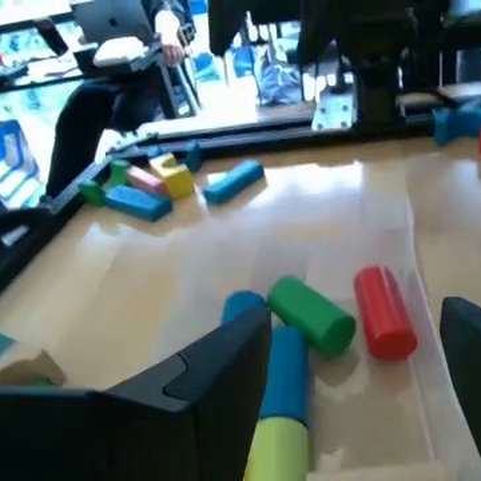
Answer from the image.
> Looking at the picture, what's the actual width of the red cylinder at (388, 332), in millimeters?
28
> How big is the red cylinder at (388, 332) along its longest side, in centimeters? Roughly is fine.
7
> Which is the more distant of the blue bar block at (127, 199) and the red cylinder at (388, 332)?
blue bar block
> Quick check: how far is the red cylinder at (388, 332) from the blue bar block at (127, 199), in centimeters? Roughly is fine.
35
